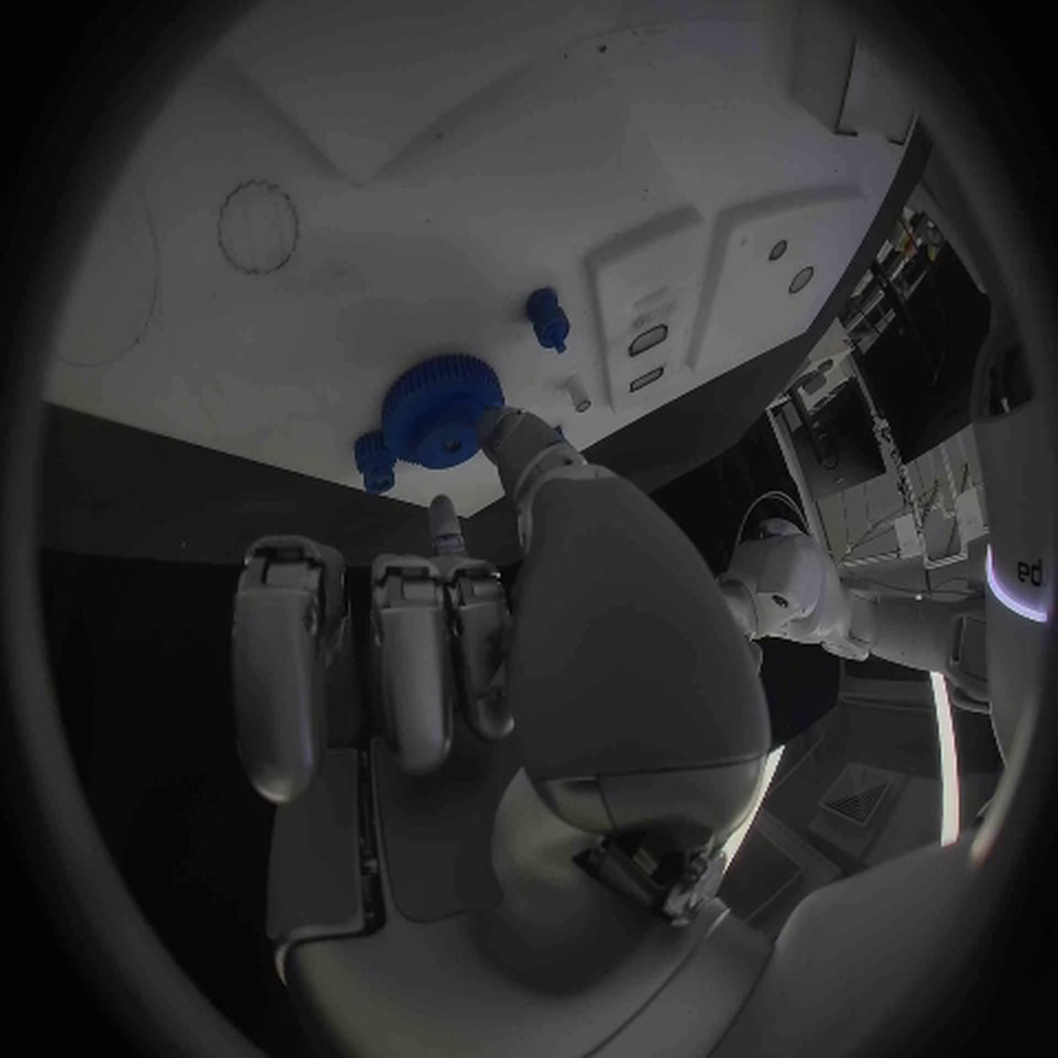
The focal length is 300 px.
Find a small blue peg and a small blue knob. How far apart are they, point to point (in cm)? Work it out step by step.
Small blue peg: pixel (545, 320), depth ≈ 10.3 cm
Small blue knob: pixel (375, 461), depth ≈ 13.3 cm
Difference across the image ≈ 8.9 cm
Depth difference = 13.3 - 10.3 = 3.0 cm
Total distance = √(difference across the image² + depth difference²) = √(8.9² + 3.0²) = 9.4 cm
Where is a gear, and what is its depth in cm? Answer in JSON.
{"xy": [441, 406], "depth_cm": 12.0}
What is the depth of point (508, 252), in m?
0.085
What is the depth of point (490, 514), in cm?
32.1
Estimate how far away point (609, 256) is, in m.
0.092
